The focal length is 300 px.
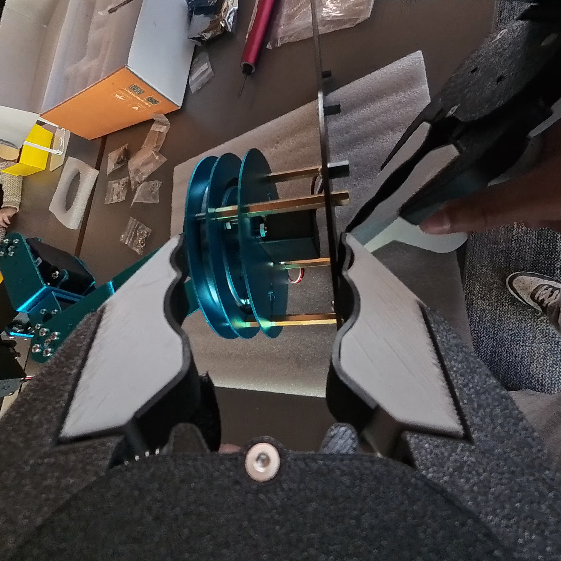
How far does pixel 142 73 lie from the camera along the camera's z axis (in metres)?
0.363

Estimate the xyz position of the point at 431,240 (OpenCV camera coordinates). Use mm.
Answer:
(96, -27, 199)

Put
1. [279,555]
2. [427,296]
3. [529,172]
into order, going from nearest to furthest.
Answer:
[279,555]
[529,172]
[427,296]

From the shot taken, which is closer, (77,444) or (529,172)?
(77,444)

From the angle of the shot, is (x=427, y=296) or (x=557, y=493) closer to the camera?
(x=557, y=493)

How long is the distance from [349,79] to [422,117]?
0.410 ft

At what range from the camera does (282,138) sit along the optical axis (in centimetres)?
31.6

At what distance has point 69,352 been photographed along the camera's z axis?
7.5 cm

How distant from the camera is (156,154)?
0.435 m

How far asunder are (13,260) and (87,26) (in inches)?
22.73

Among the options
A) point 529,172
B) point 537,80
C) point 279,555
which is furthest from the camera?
point 529,172

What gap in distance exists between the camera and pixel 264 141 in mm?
329

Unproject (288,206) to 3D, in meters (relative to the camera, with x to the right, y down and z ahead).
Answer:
(0.004, -0.036, 0.142)

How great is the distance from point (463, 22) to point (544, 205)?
18.8cm

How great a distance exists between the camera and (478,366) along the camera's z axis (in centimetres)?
7.7

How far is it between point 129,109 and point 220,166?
0.393 metres

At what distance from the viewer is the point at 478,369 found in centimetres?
7.6

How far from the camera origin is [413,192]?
6.66 inches

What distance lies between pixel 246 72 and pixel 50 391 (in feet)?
1.294

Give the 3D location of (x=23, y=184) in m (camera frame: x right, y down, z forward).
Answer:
(-1.358, -0.517, 1.512)

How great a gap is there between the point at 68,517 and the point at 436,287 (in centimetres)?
22.9

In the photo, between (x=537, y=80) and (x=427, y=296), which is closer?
(x=537, y=80)

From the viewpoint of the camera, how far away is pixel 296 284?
0.283 meters
